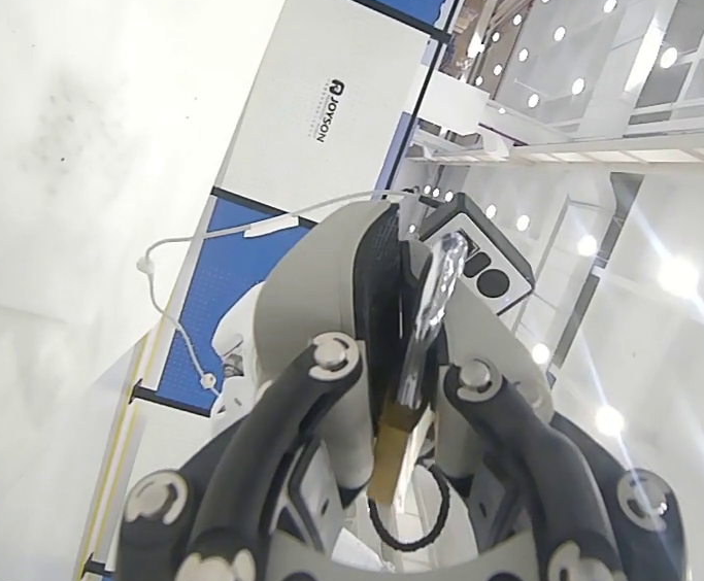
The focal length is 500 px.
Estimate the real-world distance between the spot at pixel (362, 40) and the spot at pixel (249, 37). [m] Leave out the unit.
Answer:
2.68
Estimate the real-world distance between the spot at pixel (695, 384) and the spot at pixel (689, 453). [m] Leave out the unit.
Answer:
0.77
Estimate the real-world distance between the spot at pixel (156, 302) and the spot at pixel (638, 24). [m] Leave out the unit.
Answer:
6.65
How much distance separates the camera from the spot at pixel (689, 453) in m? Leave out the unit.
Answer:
5.09
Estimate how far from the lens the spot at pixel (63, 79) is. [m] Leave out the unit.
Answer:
0.27
